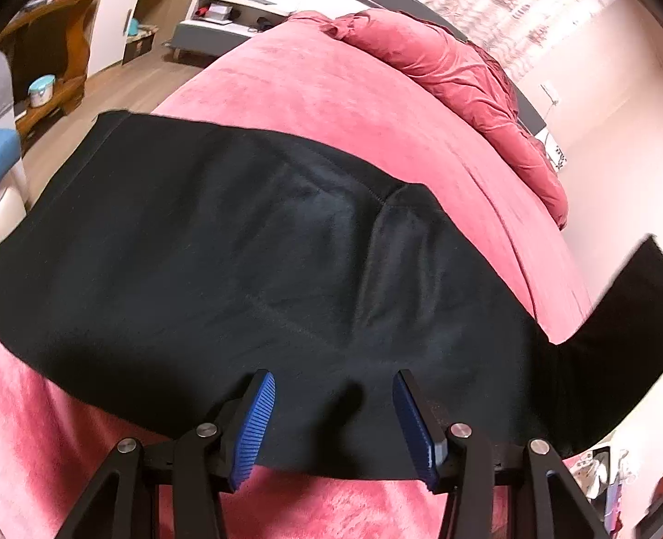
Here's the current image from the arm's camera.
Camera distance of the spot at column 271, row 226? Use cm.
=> 16.8
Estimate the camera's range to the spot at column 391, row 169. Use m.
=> 0.303
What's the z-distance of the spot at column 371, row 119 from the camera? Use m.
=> 0.362
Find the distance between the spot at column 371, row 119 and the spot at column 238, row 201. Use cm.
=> 28.6
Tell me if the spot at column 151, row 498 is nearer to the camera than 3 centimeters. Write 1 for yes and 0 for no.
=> 0
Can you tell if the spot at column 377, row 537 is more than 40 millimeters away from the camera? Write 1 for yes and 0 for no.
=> 1
